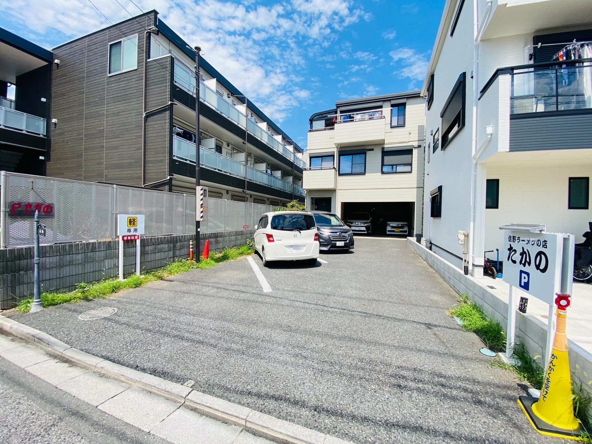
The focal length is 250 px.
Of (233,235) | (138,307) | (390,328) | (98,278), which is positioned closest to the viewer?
(390,328)

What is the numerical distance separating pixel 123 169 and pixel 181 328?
9829 mm

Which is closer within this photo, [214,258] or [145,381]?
[145,381]

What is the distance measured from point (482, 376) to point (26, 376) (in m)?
4.47

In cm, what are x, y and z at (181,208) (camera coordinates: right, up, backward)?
(-343, 40, -751)

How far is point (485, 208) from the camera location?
5340 mm

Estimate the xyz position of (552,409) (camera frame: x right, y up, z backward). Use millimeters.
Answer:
(1890, -1385, -1853)

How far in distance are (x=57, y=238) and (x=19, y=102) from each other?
14461 mm

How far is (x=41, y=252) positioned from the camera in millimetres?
4242

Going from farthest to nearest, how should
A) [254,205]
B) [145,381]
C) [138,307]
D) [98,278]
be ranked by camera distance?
[254,205] > [98,278] > [138,307] > [145,381]

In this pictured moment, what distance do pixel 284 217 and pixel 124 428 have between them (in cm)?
562

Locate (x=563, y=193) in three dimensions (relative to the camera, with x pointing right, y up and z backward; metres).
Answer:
(5.84, 0.61, -5.48)

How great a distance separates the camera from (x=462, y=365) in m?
2.62

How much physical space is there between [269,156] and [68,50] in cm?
1176

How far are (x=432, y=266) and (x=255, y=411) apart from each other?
687cm

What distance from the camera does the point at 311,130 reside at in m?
17.3

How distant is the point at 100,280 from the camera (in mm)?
5152

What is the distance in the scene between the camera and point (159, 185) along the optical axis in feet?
32.7

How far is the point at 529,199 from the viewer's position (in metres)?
5.68

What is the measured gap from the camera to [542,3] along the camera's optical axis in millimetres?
4504

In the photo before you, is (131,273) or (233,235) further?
(233,235)

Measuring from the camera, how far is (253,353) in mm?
2844

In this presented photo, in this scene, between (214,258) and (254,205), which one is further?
(254,205)
